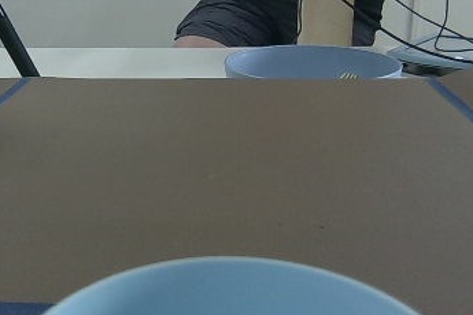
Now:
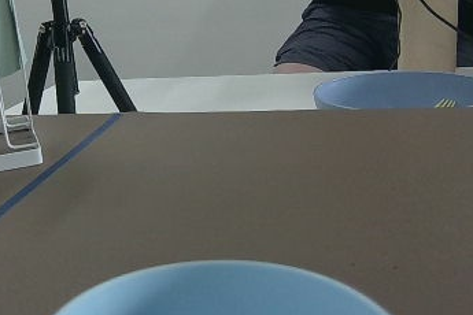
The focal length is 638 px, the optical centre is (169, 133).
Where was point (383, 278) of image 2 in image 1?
[310, 237]
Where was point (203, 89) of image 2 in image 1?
[108, 60]
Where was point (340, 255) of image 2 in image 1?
[266, 216]
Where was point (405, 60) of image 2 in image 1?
[304, 37]
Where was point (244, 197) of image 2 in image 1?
[165, 161]
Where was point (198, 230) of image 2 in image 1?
[120, 194]
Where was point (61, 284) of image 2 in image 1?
out of view
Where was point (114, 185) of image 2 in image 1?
[27, 149]
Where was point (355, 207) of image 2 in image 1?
[276, 170]
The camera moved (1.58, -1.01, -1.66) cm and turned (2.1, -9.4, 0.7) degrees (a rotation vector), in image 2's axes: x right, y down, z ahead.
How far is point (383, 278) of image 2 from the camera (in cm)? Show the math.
Match in image 1: (310, 237)
Lens distortion: small
With the camera's turn undone = (310, 237) rotated by (-2.1, 9.4, -0.7) degrees = (428, 265)
Disparity in x = 428 − 383 = 45 px
Pixels from centre = 428 − 169 = 259 px
Depth = (focal length × move right − pixels from centre × move ahead) / disparity = (638 × 1.58 − 259 × (-1.66)) / 45 = (1008.04 − (-429.94)) / 45 = 1437.98 / 45 = 32.0 cm
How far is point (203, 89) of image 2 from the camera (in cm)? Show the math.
Match in image 1: (108, 60)
Lens distortion: small
With the camera's turn undone = (108, 60) rotated by (-2.1, 9.4, -0.7) degrees = (212, 84)
Disparity in x = 212 − 203 = 9 px, too small to triangulate
Depth ≈ 124.6 cm
